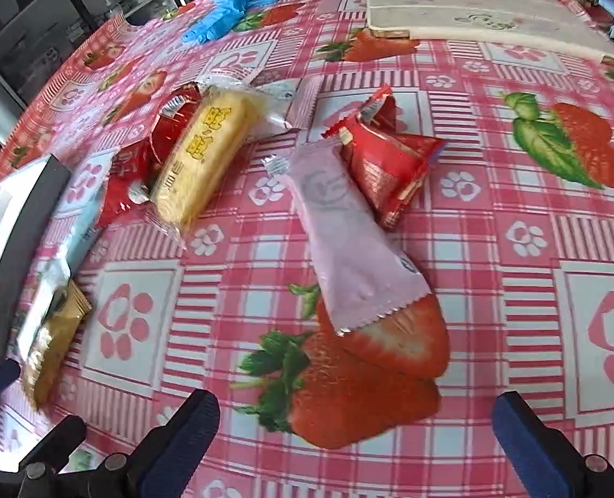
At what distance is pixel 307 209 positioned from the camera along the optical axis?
14.1 centimetres

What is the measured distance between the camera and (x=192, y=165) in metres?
0.166

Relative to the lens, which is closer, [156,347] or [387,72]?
[156,347]

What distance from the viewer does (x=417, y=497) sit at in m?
0.086

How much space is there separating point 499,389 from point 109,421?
0.614 feet

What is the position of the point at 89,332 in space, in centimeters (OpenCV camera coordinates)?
(-13.7, 4.5, 16.6)

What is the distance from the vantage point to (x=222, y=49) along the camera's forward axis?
0.300 metres

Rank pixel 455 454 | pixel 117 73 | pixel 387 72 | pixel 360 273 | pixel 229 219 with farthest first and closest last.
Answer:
pixel 117 73, pixel 387 72, pixel 229 219, pixel 360 273, pixel 455 454

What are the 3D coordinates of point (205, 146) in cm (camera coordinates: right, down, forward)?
(-5.5, -5.6, 16.5)

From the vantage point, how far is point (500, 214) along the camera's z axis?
0.429 ft

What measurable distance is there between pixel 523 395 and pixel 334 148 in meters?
0.137

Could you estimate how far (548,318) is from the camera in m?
0.103

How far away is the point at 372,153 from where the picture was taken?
0.135m

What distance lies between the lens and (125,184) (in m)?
0.184

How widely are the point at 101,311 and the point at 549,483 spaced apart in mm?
223

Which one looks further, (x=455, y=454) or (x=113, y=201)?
(x=113, y=201)

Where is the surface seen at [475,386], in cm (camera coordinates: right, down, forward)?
(6.1, 4.9, 10.1)

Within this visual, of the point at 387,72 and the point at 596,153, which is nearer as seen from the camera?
the point at 596,153

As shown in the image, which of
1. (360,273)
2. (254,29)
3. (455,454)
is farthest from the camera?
(254,29)

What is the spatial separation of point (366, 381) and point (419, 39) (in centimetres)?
26.1

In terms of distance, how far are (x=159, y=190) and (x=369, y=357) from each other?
5.84 inches

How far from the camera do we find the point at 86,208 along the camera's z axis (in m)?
0.202

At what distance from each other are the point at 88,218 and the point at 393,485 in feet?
0.803
